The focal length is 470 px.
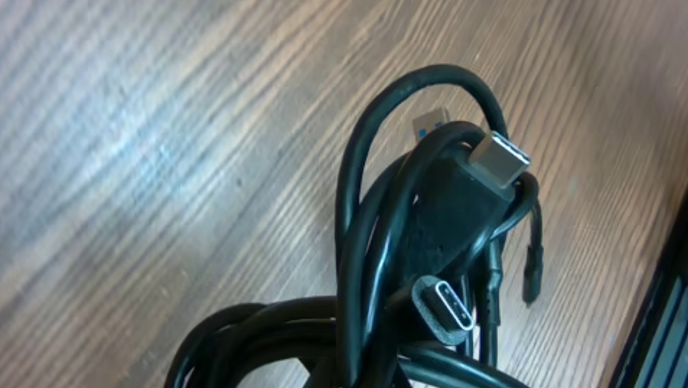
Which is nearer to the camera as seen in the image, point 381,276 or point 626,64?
point 381,276

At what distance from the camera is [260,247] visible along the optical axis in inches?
10.10

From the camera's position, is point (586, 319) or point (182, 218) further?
point (586, 319)

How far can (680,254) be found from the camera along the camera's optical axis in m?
0.353

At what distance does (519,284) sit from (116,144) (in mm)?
261

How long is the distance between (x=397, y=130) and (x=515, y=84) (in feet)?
0.334

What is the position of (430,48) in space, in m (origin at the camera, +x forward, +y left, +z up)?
(0.304, -0.056, 0.094)

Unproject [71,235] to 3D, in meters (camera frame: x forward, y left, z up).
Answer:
(0.226, 0.129, -0.020)

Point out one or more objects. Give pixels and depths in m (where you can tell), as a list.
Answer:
- cables (394, 237)
- silver-tipped plug (498, 160): 0.115 m

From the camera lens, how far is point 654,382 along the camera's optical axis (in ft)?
1.073

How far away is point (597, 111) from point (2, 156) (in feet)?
1.240

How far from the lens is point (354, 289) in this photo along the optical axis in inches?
3.63

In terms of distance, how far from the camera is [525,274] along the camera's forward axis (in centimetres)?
31.8

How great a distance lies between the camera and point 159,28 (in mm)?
247

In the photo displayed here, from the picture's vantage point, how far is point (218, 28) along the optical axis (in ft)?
0.846

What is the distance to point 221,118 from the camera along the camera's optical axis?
0.255 meters

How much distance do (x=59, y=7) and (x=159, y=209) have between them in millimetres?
107

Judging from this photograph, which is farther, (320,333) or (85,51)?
(85,51)
